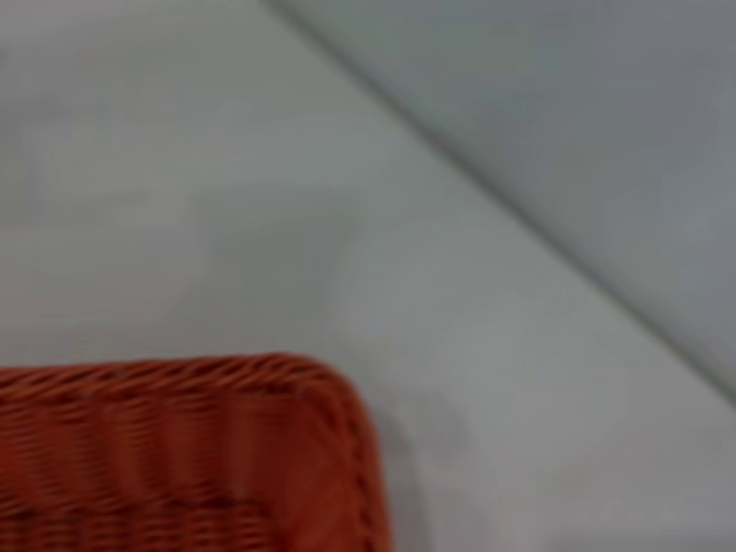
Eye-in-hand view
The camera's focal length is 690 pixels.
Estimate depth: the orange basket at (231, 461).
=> Approx. 13.2 in.
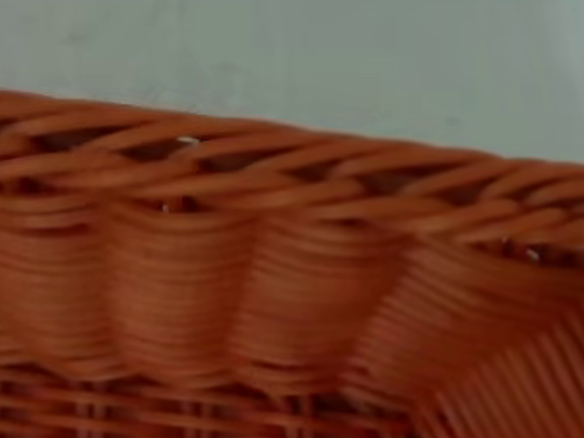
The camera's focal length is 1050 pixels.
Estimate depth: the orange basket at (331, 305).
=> Approx. 8.2 in.
